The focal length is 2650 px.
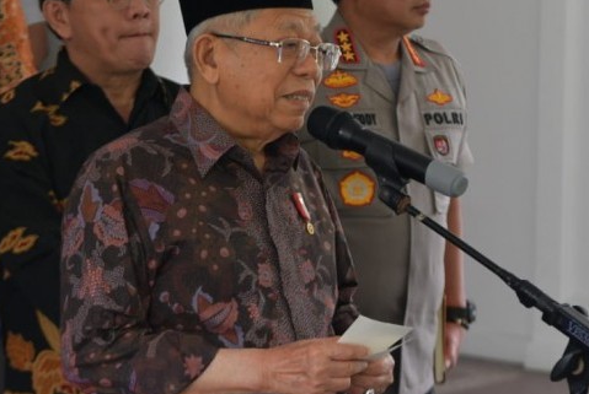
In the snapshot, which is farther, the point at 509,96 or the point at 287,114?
the point at 509,96

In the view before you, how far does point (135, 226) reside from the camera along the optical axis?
147 inches

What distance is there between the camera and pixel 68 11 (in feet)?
16.4

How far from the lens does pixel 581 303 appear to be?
10.7 meters

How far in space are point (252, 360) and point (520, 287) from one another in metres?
0.58

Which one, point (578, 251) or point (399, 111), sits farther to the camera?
point (578, 251)

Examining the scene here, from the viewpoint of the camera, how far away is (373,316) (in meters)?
5.56

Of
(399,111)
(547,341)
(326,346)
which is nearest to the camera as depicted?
(326,346)

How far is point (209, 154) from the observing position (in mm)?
3837

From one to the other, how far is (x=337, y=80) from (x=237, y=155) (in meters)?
1.70

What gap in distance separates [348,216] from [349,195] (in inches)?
2.5

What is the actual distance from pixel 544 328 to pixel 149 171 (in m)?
7.17

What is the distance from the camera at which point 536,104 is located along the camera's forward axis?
435 inches

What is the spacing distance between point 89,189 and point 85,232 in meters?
0.07

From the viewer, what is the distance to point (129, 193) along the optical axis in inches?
147

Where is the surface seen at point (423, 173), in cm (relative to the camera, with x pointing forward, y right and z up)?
(390, 19, 3)

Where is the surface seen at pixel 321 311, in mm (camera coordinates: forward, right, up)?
(3929, 40, -169)

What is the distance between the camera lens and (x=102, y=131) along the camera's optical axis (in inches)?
194

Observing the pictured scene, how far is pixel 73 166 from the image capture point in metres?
4.84

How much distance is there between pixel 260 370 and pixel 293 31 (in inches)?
21.8

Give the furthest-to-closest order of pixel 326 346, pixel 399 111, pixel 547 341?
pixel 547 341
pixel 399 111
pixel 326 346

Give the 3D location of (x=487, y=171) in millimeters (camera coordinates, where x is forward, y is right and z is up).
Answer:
(11307, 824, 110)

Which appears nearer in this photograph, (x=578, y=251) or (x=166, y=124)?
(x=166, y=124)
